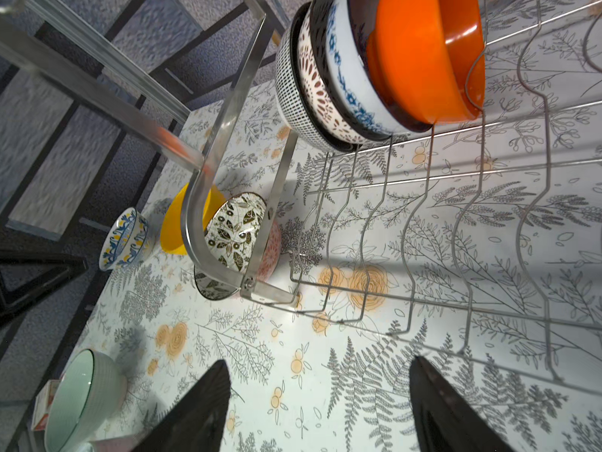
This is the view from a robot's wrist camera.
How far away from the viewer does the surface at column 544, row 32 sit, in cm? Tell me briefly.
In camera coordinates, the surface at column 544, row 32 has a depth of 21.7 centimetres.
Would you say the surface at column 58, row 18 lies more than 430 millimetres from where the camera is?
yes
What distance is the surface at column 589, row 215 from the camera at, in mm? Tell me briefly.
From the lens, the surface at column 589, row 215 is about 156 millimetres away.
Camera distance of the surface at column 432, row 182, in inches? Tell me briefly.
The range from the camera to the surface at column 432, row 182 is 9.0 inches.
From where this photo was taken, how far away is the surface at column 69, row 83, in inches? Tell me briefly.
The depth of the surface at column 69, row 83 is 5.9 inches.
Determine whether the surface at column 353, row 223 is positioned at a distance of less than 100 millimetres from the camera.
no
